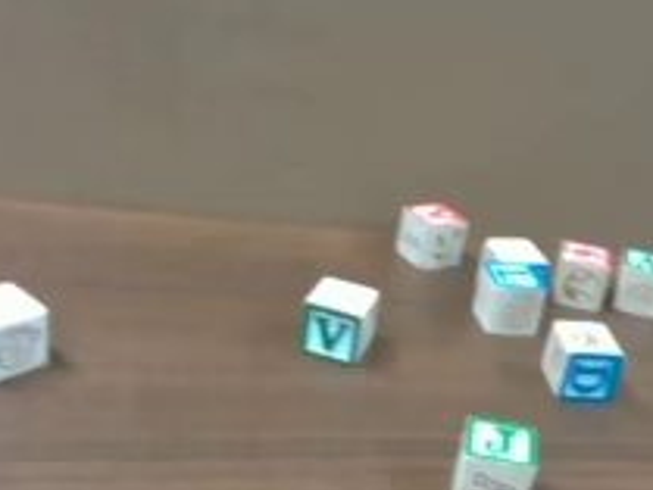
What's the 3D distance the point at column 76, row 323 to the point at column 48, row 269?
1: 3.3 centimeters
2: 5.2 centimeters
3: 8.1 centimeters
2
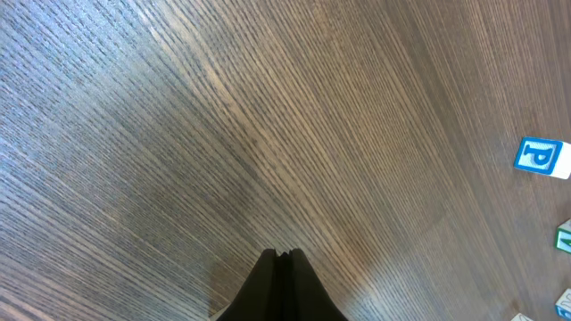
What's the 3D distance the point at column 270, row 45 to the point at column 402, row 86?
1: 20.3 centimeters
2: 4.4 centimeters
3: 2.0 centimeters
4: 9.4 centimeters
4
